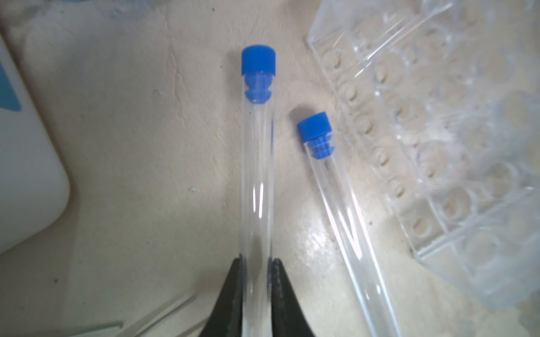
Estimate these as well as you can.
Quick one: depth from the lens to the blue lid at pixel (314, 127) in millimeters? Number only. 95
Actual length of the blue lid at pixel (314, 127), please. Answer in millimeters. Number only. 15
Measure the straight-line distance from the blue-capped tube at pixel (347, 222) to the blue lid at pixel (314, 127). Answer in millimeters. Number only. 55
